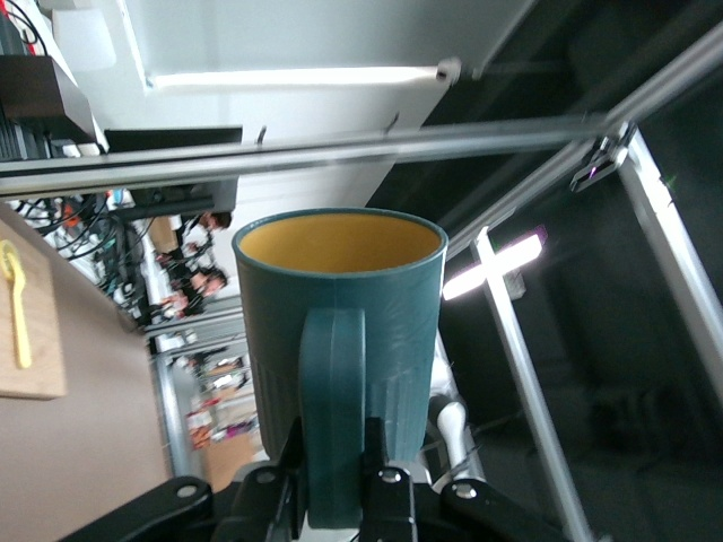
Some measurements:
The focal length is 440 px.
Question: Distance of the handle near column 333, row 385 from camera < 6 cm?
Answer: No.

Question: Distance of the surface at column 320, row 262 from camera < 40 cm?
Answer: Yes.

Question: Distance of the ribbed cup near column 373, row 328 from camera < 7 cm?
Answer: No.

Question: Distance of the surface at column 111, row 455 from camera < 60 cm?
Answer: No.

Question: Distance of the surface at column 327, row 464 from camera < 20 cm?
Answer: Yes.

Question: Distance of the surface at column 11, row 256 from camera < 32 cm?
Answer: No.

